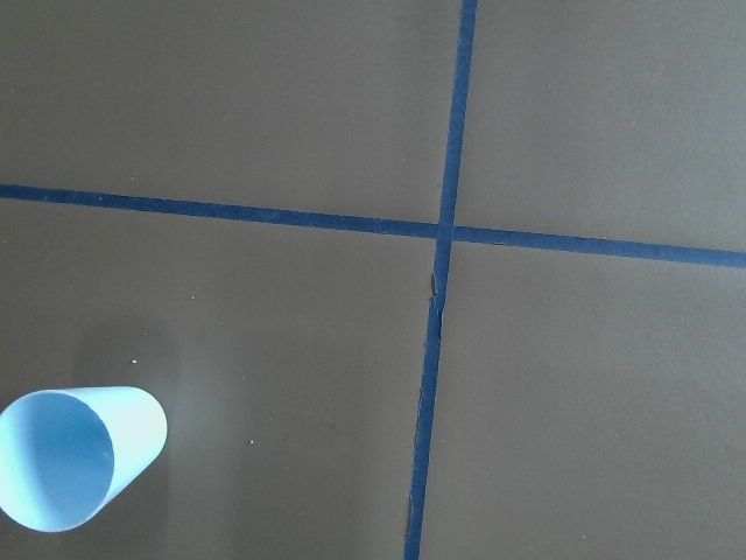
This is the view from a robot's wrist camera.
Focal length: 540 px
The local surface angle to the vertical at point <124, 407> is 7°.
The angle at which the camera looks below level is 85°.
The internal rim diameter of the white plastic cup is 2.8 in.
